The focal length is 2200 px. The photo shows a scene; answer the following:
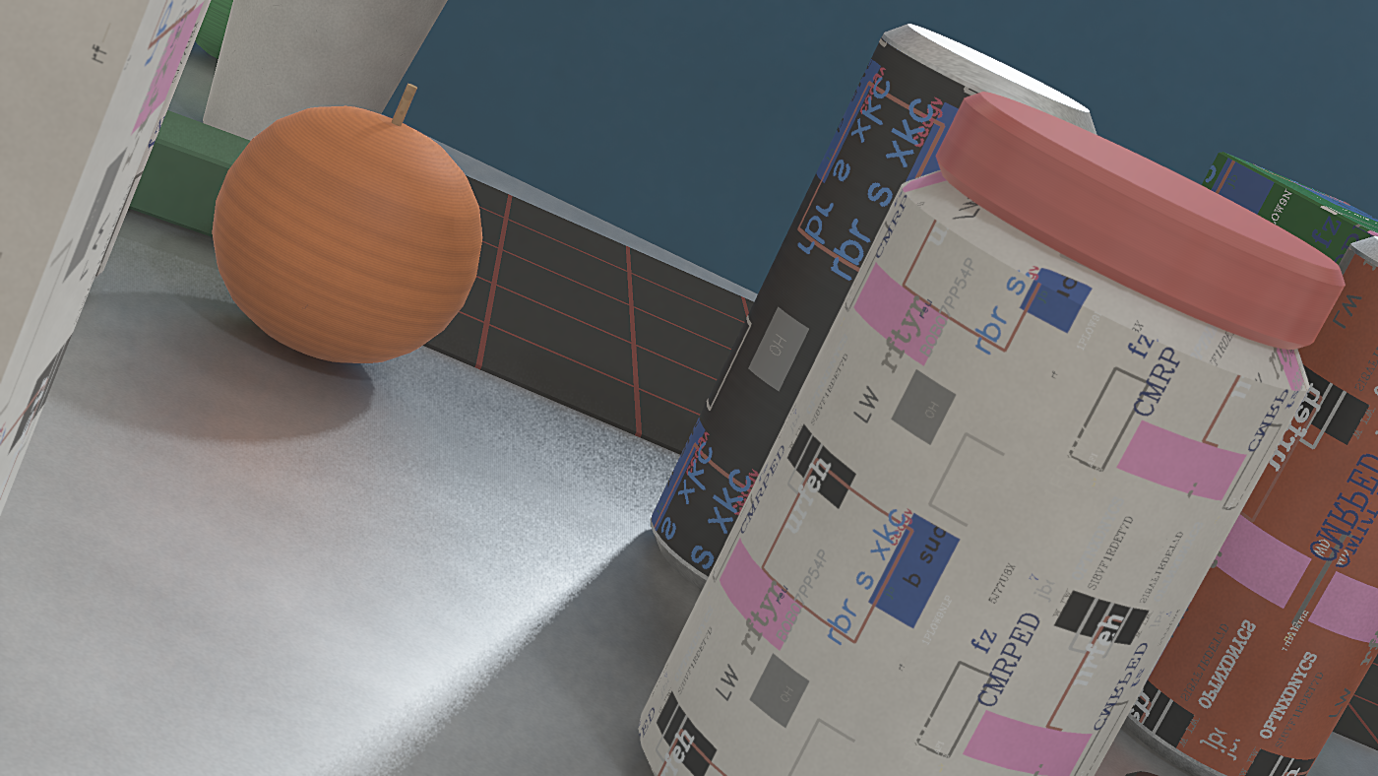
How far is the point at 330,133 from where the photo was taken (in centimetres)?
51.1

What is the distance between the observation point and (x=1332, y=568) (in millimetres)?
517

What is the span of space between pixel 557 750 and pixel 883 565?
7.4 cm

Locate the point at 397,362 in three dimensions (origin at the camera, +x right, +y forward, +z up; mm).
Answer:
(-74, 560, 6)

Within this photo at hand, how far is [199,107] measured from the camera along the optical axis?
0.72m

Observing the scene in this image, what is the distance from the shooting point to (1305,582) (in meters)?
0.52

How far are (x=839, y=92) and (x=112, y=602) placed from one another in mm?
848

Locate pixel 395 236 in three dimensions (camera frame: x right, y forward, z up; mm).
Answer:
(-68, 506, 35)

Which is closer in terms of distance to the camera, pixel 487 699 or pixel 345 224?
pixel 487 699

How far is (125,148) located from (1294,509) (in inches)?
12.27

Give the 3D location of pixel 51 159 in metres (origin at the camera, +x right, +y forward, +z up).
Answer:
(-0.079, 0.271, 0.028)

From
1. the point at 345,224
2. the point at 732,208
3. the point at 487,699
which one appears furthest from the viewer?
the point at 732,208

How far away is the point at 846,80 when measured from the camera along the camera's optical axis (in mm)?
1174

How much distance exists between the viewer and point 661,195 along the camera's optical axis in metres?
1.20

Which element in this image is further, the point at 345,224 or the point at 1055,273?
the point at 345,224

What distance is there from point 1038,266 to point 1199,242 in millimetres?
25

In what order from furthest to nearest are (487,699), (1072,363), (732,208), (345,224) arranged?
(732,208) → (345,224) → (487,699) → (1072,363)

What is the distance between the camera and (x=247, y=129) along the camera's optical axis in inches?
26.85

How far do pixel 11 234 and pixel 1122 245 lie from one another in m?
0.17

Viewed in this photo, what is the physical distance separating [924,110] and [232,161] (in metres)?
0.20

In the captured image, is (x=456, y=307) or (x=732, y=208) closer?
(x=456, y=307)

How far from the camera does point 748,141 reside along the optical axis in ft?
3.90

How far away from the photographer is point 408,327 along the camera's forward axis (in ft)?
1.70
